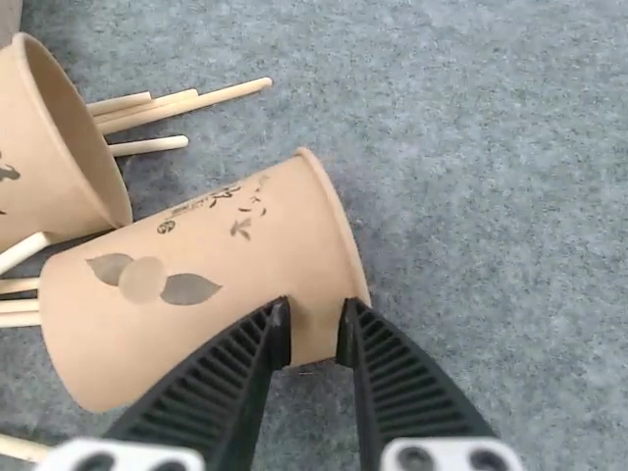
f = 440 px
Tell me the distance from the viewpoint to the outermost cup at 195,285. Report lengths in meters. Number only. 0.140
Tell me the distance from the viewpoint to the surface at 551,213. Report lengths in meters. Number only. 0.228
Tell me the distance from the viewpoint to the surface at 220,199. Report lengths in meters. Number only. 0.152
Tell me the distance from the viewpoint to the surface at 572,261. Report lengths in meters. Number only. 0.217
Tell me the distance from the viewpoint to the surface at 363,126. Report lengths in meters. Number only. 0.243
